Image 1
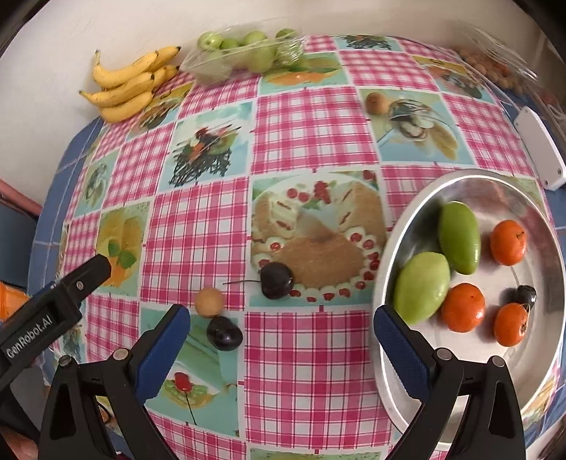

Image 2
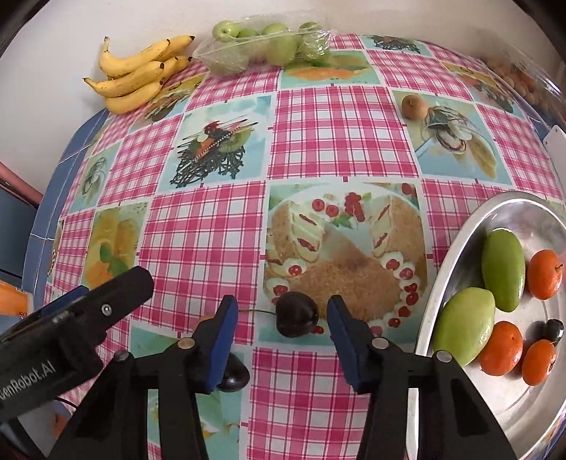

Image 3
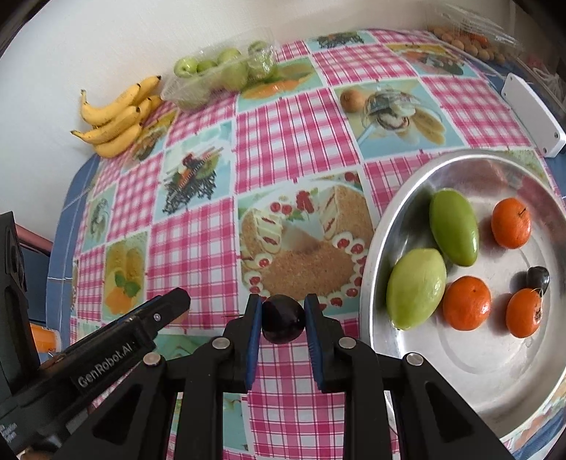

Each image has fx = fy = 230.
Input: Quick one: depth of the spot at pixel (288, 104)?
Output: 24.0 cm.
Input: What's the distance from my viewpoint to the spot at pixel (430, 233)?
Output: 14.5 cm.
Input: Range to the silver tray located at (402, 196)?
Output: 13.3 cm.
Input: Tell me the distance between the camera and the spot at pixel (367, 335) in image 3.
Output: 11.2 cm.
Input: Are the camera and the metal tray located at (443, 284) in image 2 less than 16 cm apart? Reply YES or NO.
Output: YES.
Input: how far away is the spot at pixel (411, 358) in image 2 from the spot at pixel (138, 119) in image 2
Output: 43.2 cm.
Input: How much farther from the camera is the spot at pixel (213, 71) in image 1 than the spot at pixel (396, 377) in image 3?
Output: 19.2 cm.
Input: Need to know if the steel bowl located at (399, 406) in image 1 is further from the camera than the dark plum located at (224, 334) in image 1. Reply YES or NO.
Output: NO.
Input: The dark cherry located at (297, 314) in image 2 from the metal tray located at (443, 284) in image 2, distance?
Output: 8.3 cm.
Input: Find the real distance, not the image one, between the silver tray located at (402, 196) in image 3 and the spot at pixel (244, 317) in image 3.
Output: 12.1 cm.
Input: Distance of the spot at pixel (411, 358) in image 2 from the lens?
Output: 6.7 cm.
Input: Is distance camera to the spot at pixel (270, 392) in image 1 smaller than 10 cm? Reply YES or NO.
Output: NO.
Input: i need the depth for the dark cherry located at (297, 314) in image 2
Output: 11.9 cm.
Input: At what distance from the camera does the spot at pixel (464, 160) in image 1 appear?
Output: 17.2 cm.
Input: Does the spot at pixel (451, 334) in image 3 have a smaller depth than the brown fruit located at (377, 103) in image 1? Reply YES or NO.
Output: YES.
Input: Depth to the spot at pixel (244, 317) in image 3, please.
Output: 9.5 cm.
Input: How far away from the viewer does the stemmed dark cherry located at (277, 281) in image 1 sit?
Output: 15.6 cm.
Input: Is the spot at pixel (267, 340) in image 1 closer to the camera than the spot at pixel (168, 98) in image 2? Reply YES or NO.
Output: YES.
